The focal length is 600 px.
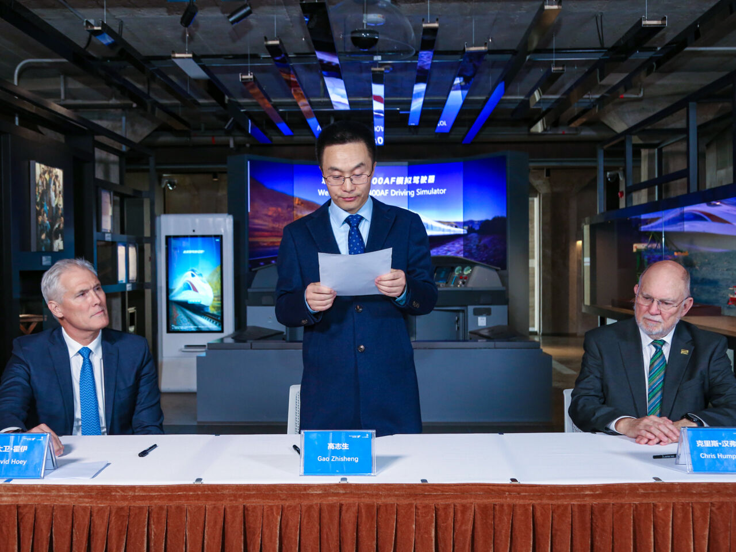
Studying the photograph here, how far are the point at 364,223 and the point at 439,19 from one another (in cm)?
535

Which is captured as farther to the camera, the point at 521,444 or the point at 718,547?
the point at 521,444

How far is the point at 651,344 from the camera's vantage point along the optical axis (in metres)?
2.29

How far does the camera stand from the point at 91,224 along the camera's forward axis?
22.9ft

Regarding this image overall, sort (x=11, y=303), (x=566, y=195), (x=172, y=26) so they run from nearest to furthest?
(x=11, y=303) < (x=172, y=26) < (x=566, y=195)

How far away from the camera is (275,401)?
5.57 m

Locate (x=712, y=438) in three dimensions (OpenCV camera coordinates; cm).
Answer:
(87, 41, 153)

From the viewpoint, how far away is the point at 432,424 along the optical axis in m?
5.55

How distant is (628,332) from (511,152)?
6.30m

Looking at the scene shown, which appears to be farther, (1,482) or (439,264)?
(439,264)

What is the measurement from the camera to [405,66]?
7.86 m

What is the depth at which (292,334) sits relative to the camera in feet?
20.0

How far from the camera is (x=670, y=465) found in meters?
1.58

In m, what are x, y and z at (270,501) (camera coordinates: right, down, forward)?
(-0.22, 0.51, 1.38)

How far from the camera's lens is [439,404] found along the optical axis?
5547 millimetres

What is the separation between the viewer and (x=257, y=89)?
6.96 metres

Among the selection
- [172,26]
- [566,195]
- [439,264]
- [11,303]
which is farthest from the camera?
[566,195]

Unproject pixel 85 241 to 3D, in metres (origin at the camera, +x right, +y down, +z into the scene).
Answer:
(-3.26, -0.40, 6.98)

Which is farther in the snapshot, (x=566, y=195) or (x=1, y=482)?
(x=566, y=195)

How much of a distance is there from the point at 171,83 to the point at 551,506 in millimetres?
7008

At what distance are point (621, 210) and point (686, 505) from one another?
6361mm

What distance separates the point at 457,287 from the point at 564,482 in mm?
6235

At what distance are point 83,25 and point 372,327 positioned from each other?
6.44m
